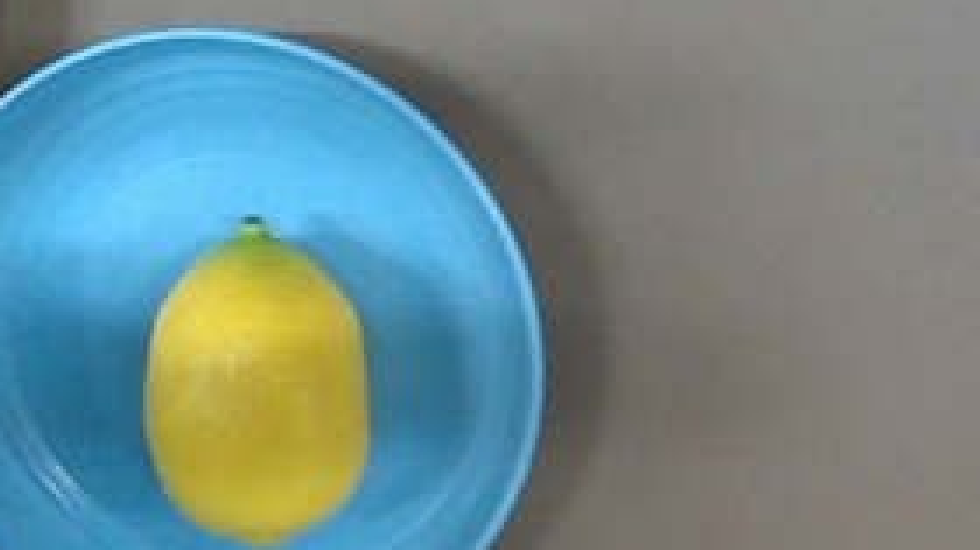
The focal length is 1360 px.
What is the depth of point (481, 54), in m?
0.405
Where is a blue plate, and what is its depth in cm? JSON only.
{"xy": [127, 155], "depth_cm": 40.5}
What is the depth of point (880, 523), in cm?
41.7
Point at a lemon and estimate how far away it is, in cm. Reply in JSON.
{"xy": [260, 401], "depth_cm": 35.8}
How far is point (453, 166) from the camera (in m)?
0.385
